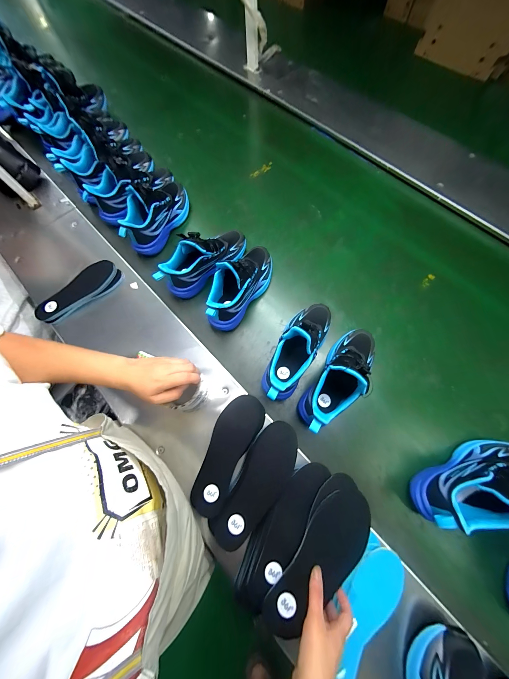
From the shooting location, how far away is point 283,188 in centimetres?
71.3

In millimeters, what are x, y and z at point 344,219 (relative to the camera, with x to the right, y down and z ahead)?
(270, -355, 678)

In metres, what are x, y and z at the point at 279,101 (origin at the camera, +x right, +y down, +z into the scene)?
(0.094, -0.873, 0.839)

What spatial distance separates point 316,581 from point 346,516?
9.8cm

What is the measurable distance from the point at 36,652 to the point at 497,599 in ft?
2.254

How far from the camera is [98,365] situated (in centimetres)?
34.3

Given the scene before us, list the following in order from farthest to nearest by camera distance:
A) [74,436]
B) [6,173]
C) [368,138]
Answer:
[368,138]
[6,173]
[74,436]

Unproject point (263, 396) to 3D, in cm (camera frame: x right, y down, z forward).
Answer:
(2.3, 13.3, 53.1)

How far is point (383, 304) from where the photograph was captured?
590 mm

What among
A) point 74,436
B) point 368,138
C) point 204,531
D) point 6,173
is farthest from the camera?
point 368,138

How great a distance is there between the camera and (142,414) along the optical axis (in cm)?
52.9

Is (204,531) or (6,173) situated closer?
(204,531)

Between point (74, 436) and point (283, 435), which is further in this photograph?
point (283, 435)

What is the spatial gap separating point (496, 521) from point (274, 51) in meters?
1.597

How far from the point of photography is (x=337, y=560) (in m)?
0.368

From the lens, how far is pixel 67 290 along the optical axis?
58.8cm

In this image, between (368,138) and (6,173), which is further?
(368,138)

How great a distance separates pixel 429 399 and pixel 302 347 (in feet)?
1.063

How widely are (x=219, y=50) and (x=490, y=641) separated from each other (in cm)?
194.8

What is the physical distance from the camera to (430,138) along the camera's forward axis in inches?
29.47

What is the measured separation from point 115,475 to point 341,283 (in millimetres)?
604

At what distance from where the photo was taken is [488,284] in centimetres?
59.5

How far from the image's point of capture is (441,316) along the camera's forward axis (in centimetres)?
57.3
